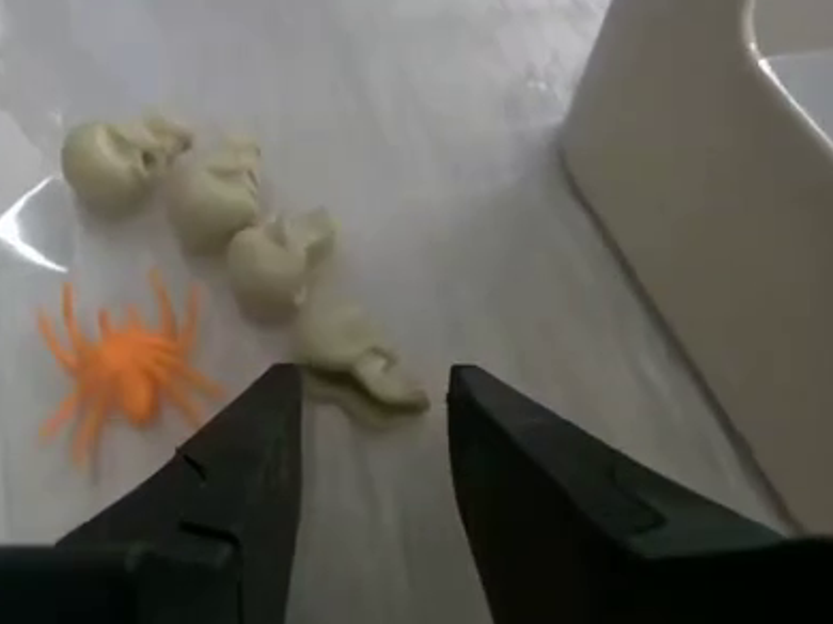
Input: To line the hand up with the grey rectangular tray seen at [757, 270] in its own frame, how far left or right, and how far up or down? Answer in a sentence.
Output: Move 5.6 cm to the right and 2.1 cm up.
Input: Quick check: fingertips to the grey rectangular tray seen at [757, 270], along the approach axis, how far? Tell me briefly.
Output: Looks like 0.5 cm.
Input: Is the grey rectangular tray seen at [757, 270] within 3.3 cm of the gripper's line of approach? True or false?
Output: false
